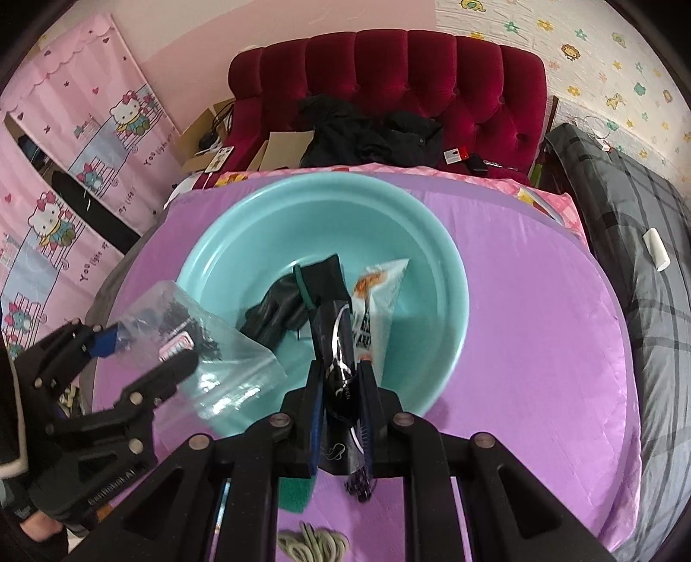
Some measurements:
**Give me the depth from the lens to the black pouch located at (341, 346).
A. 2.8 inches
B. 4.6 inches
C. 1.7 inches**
B

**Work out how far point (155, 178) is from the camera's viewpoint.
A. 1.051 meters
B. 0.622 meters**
A

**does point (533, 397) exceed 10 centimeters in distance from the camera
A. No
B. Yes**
B

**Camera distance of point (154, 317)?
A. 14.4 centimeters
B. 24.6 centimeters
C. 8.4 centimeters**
A

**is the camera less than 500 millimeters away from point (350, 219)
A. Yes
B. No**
A

